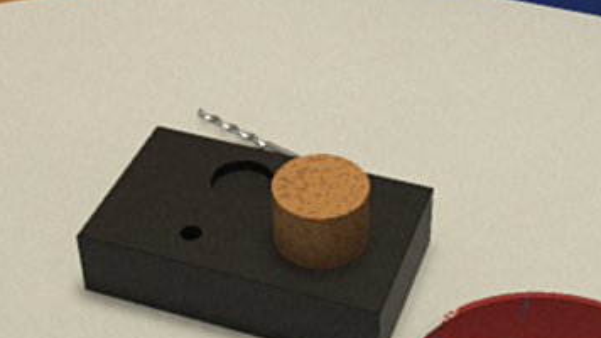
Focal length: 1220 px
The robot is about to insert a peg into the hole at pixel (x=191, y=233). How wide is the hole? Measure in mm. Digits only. 6
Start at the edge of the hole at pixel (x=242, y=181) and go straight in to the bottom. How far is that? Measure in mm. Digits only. 4
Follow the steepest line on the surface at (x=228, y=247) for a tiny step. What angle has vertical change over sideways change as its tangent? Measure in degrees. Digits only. 0
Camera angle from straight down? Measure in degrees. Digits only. 49
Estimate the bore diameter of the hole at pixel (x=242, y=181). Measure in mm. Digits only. 18
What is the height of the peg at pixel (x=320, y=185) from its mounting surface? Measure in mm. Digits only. 18
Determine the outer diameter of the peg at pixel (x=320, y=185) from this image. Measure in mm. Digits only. 25
